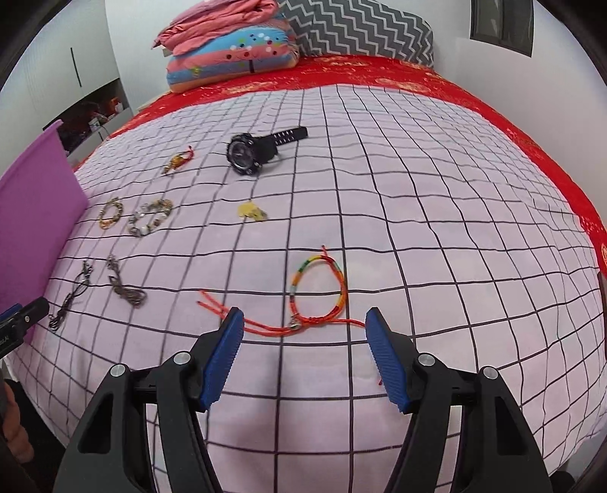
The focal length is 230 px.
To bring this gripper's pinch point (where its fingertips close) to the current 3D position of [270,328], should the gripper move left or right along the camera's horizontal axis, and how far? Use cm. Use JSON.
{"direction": "left", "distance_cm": 2.5}

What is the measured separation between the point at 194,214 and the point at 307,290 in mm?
160

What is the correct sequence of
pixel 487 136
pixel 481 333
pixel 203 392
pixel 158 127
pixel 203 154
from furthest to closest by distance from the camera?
pixel 158 127
pixel 487 136
pixel 203 154
pixel 481 333
pixel 203 392

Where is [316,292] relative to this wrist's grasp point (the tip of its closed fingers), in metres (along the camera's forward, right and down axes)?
(0.044, 0.008, -0.011)

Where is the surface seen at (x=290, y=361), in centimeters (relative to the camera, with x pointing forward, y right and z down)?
(14.5, -1.0, 6.9)

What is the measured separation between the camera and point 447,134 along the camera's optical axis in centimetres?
33.6

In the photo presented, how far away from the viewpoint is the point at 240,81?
761mm

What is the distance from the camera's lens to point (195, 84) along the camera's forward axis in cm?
80.2

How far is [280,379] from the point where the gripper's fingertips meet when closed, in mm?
47

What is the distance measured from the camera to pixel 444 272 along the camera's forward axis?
171mm

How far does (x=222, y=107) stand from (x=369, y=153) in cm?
44.9

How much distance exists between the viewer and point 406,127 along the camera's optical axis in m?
0.349

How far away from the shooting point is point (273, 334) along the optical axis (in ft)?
0.513

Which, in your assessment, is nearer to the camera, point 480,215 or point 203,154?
point 480,215

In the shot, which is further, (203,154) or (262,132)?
(262,132)

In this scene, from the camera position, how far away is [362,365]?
13.9 cm

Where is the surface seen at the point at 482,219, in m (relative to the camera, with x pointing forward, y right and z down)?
(0.204, 0.200, -0.044)

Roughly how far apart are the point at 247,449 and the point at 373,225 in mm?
207

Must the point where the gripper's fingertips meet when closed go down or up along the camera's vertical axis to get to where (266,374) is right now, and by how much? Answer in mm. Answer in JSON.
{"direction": "down", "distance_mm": 40}

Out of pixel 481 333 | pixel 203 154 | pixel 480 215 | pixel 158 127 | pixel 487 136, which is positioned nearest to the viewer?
pixel 481 333

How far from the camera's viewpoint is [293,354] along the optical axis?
0.147 m

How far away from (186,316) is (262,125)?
361mm

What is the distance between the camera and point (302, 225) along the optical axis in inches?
8.30

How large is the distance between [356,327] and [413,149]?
28.1cm

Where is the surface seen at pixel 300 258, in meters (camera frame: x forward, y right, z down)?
(0.191, -0.004, 0.000)

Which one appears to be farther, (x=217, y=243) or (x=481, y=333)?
(x=217, y=243)

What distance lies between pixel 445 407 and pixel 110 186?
0.524 m
